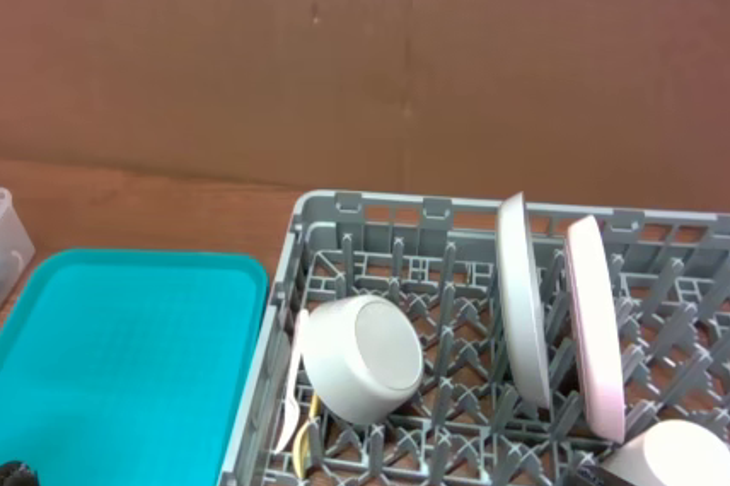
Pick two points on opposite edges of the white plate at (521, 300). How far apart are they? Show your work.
Actual size ≈ 15.7 cm
Edges: (511, 197), (531, 401)
Size in pixels = √((531 − 511)² + (401 − 197)²) = 205 px
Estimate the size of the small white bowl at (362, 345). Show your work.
Actual size ≈ 10.6 cm
Edges: (348, 299), (378, 420)
Size in pixels = √((378 − 348)² + (420 − 299)²) = 125 px
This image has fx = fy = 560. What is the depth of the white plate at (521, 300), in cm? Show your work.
Distance = focal length × actual size ÷ size in pixels = 560 × 15.7 ÷ 205 = 42.9 cm
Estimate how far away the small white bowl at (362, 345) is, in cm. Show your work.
Distance = focal length × actual size ÷ size in pixels = 560 × 10.6 ÷ 125 = 47.5 cm
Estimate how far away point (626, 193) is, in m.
0.644
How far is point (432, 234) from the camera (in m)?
0.606
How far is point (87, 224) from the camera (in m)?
0.767
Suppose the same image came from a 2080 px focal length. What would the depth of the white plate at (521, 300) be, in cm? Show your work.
Distance = focal length × actual size ÷ size in pixels = 2080 × 15.7 ÷ 205 = 159.3 cm
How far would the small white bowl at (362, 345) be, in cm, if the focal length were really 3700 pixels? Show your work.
Distance = focal length × actual size ÷ size in pixels = 3700 × 10.6 ÷ 125 = 313.8 cm
